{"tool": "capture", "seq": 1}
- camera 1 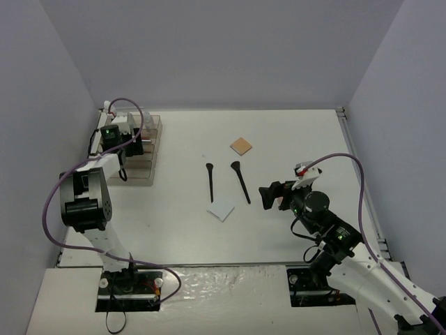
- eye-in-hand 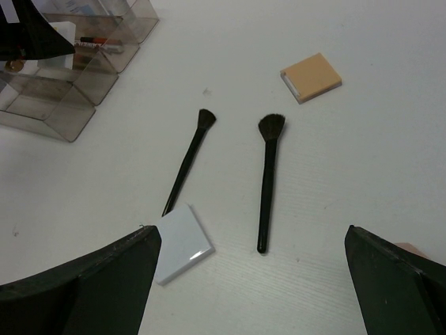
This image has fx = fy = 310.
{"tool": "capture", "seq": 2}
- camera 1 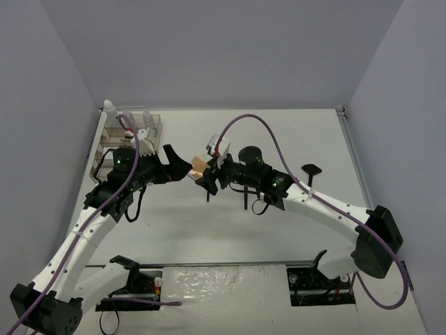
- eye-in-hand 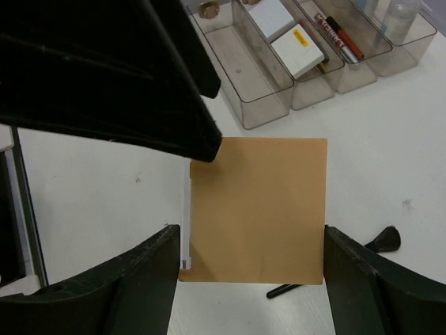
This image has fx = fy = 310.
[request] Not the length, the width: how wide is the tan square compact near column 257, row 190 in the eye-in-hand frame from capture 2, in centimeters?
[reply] approx. 6.5 centimeters
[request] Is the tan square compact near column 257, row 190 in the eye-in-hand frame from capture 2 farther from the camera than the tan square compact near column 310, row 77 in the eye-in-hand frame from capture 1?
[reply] no
